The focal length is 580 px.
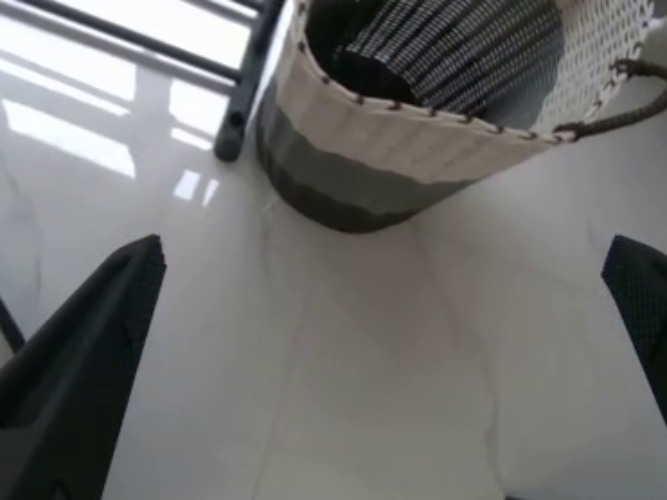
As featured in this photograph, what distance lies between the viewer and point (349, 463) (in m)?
0.929

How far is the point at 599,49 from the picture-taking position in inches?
30.10

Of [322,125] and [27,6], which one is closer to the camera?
[322,125]

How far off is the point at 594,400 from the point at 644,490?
0.211 meters

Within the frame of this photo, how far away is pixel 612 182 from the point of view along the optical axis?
1279 millimetres

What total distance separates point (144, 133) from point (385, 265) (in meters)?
0.460

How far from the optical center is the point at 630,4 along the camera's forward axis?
747 mm

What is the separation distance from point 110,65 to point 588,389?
1059 mm

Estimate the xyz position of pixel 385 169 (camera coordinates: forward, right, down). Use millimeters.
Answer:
(701, 62, -97)

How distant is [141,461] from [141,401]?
8.4 cm

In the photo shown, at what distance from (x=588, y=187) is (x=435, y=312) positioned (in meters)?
0.486

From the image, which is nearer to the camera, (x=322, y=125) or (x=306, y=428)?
(x=322, y=125)

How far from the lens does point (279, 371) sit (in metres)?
0.922

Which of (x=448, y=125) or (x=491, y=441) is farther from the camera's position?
(x=491, y=441)

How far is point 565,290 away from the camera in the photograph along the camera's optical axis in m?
1.164

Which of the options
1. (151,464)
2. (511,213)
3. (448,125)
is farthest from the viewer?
(511,213)

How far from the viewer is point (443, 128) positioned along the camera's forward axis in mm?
571

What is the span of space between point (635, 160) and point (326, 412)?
92.9cm

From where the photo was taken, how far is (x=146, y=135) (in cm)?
93.5

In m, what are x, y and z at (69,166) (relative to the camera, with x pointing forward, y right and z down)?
(0.881, -0.402, -0.127)

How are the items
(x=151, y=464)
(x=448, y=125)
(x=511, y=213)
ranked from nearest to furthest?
(x=448, y=125)
(x=151, y=464)
(x=511, y=213)

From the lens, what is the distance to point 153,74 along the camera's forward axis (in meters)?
0.964

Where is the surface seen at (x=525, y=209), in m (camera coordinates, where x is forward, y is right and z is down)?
(1.174, 0.389, -0.083)
